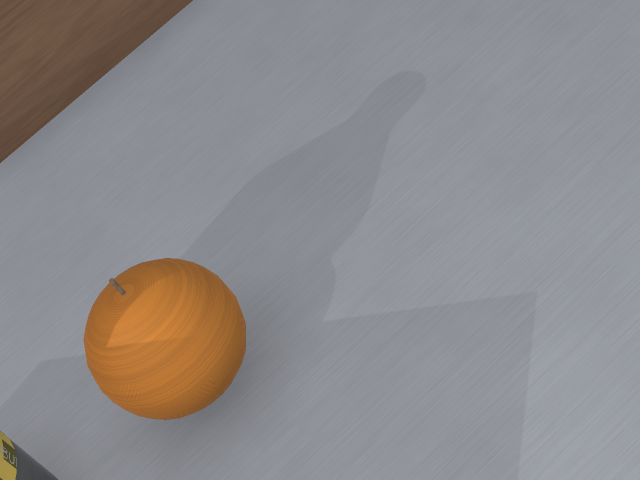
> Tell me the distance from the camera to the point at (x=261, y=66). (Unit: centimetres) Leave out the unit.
73.4
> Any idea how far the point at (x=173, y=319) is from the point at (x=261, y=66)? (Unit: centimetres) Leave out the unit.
28.0
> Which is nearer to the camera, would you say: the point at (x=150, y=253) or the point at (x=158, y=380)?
point at (x=158, y=380)
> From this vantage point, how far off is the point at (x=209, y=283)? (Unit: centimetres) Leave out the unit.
52.0
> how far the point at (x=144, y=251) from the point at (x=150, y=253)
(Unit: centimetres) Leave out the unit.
0.6
